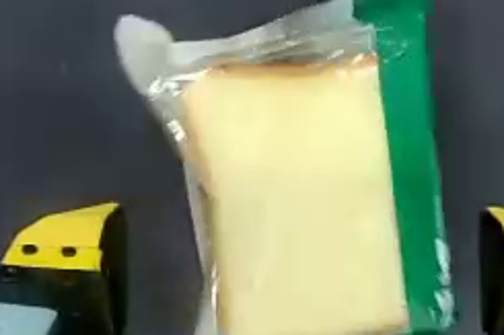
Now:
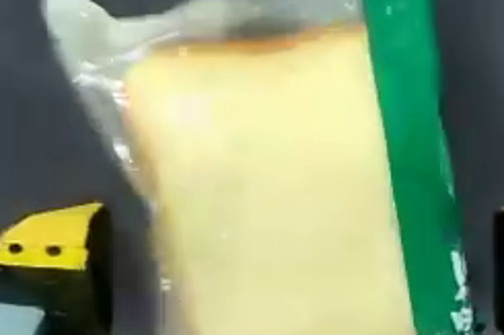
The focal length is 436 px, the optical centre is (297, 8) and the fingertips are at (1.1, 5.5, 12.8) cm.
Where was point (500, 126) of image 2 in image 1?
[479, 144]
